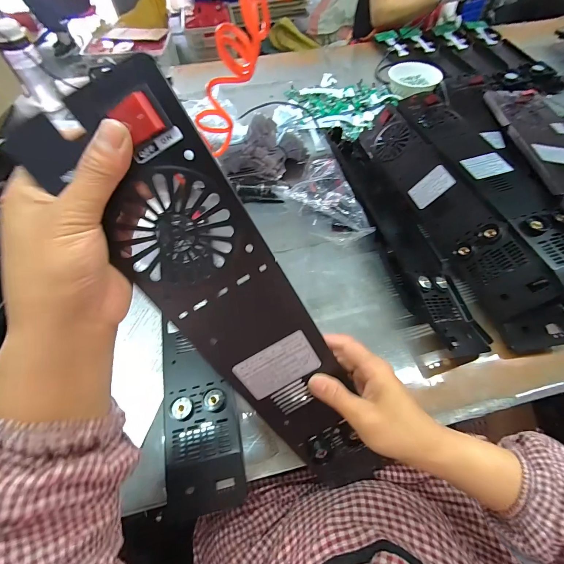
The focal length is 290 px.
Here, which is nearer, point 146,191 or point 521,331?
point 146,191

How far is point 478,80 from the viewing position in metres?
0.679

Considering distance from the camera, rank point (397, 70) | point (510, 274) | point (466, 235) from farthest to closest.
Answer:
1. point (397, 70)
2. point (466, 235)
3. point (510, 274)

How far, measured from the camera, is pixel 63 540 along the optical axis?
189mm

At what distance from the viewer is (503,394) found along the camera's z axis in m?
0.424

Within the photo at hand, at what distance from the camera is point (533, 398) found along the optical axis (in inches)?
16.75

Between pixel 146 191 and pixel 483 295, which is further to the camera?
pixel 483 295

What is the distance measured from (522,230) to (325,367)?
38.9 centimetres

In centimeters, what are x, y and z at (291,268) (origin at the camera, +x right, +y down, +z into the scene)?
(1.7, -2.5, 54.2)

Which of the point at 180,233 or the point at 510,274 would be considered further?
the point at 510,274

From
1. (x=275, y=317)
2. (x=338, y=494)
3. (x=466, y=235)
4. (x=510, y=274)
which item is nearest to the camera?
(x=275, y=317)

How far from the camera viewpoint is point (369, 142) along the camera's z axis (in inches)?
26.87

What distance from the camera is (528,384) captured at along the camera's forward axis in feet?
1.424

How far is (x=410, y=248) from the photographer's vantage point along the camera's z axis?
528mm

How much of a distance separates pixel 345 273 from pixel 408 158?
28.3cm

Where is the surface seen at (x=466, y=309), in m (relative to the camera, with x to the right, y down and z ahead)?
(0.304, 0.046, 0.484)

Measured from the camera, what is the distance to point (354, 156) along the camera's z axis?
0.701 m

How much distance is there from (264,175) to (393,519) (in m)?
0.647

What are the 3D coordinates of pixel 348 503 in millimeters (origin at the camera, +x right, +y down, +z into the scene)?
(83, 278, 367)

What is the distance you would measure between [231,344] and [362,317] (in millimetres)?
300

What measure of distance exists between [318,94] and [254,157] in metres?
0.352

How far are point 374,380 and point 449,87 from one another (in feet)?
2.479

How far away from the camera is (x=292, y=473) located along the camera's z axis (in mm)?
425
